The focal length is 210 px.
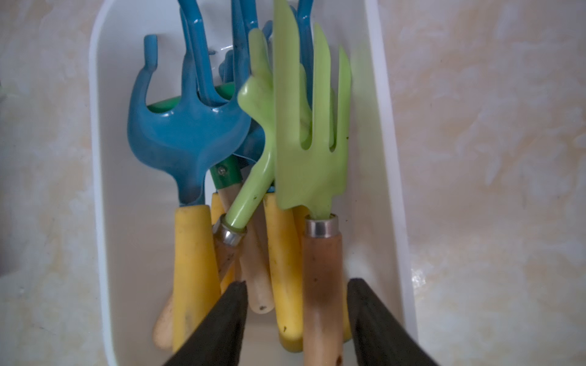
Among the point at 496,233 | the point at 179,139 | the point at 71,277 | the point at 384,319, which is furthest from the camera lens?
the point at 71,277

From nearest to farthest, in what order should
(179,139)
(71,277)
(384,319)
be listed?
1. (384,319)
2. (179,139)
3. (71,277)

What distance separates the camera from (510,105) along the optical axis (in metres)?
0.143

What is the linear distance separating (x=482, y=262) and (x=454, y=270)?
1.8 cm

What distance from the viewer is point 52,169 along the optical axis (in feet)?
0.701

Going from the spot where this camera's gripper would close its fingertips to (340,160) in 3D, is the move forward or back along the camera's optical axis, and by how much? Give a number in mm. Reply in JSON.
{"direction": "forward", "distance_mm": 21}

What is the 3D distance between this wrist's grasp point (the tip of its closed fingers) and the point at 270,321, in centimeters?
8.2

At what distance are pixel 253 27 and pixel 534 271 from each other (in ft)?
0.759

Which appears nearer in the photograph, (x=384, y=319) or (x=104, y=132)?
(x=384, y=319)

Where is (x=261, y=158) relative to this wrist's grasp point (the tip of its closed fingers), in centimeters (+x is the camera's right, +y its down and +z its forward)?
(-1.9, -6.2, 1.9)

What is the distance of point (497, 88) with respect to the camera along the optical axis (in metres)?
0.144

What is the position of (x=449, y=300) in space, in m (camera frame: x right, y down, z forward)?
(0.109, 0.079, 0.144)

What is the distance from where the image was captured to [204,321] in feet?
0.234

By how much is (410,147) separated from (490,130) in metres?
0.054

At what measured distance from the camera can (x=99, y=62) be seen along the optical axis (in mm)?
124

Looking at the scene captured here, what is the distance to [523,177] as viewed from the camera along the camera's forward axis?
14.0 centimetres

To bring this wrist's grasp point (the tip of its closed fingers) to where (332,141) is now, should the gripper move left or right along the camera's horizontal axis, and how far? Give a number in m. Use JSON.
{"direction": "right", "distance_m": 0.021}

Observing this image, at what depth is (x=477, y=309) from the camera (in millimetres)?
141

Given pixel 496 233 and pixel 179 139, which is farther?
pixel 496 233

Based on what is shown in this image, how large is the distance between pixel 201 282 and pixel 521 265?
0.665 ft

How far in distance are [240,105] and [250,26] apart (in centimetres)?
5.0

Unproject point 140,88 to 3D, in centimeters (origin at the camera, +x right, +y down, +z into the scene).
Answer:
(-8.8, -4.9, 11.7)

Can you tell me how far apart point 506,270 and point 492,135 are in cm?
8.7

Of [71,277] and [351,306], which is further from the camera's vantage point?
[71,277]

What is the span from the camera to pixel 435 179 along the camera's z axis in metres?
0.149

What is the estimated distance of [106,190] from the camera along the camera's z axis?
12.0cm

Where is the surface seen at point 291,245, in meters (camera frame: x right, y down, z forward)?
(-0.002, 0.038, 0.128)
